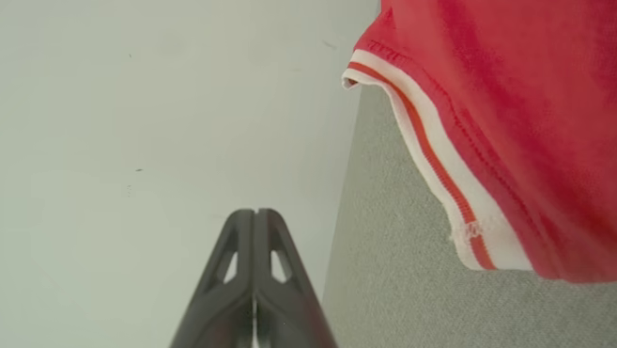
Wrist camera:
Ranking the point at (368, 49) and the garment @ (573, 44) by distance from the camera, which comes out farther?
The point at (368, 49).

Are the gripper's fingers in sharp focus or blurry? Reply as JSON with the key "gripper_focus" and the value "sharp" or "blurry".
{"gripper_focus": "blurry"}

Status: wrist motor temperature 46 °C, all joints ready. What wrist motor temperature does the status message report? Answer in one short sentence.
The wrist motor temperature is 46 °C.

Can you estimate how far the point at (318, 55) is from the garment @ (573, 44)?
48.0 cm or so.

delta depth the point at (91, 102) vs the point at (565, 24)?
Looks like 44.8 cm.

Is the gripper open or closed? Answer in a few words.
Closed, or very nearly so.

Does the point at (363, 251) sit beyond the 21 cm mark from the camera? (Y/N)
Y.

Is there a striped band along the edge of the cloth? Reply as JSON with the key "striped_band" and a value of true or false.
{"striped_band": true}

